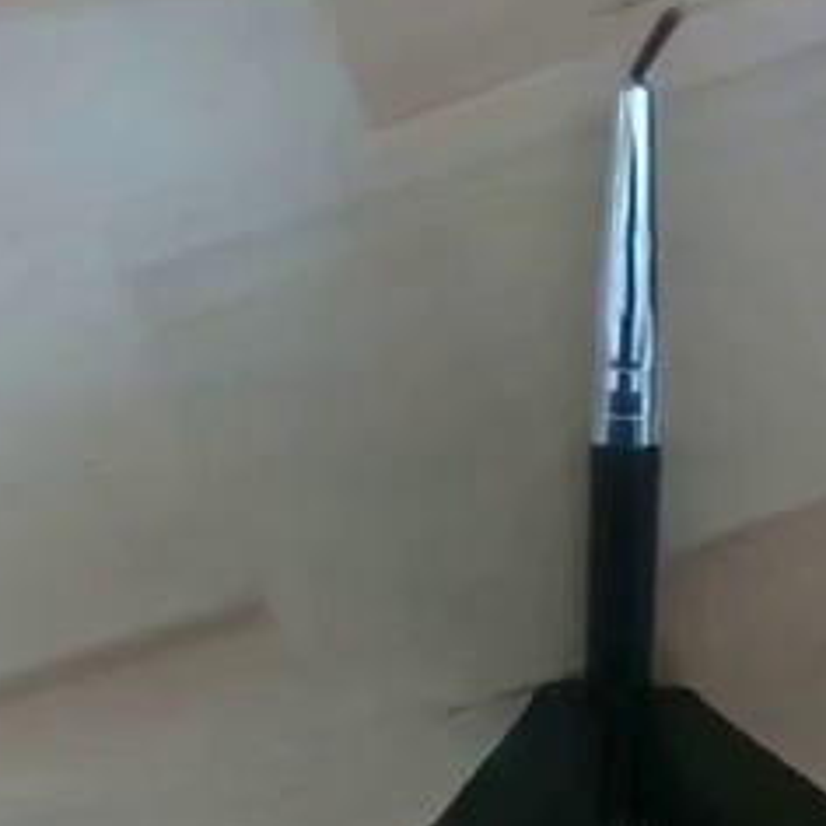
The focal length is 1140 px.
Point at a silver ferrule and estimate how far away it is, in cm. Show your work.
Location: (631, 299)
Endpoints: (626, 89), (626, 446)
Size in pixels = 446 - 89 = 357 px
Physical size ≈ 2.6 cm
Depth = focal length × physical size / size in pixels = 1140 × 2.6 / 357 = 8.3 cm
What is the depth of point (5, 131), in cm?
8.2
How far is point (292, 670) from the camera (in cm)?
9.4
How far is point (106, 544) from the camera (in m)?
0.089
